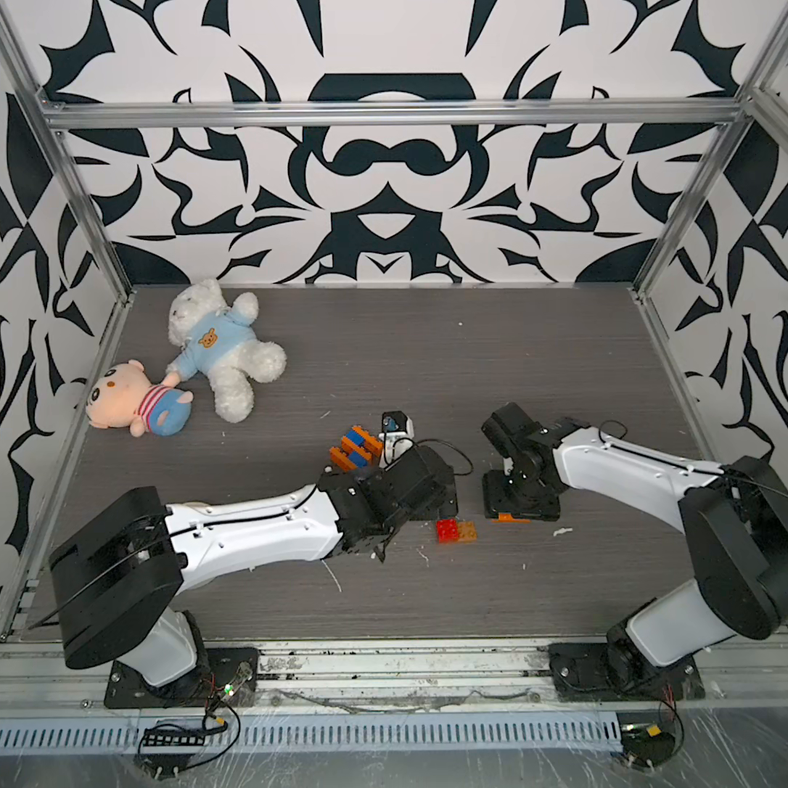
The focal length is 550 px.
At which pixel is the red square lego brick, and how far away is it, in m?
(448, 530), 0.857 m
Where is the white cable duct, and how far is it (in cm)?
(119, 733), 71.3 cm
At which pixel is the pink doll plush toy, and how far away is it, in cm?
(124, 396), 94.7 cm
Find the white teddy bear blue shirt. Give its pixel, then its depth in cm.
(215, 337), 102.4 cm
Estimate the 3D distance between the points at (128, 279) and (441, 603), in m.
0.947
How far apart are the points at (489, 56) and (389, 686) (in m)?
0.953
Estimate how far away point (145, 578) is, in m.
0.422
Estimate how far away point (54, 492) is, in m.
0.976
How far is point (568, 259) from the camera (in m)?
1.223
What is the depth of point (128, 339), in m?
1.180
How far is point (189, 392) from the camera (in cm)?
98.7
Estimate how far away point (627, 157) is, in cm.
104.0
